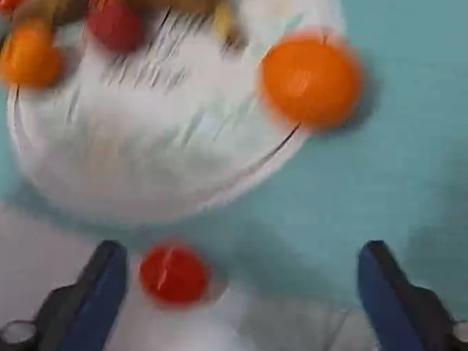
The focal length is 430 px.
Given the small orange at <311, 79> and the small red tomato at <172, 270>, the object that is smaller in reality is the small red tomato.
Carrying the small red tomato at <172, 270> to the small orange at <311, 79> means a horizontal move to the right in the frame.
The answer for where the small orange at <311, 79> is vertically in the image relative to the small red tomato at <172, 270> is up.
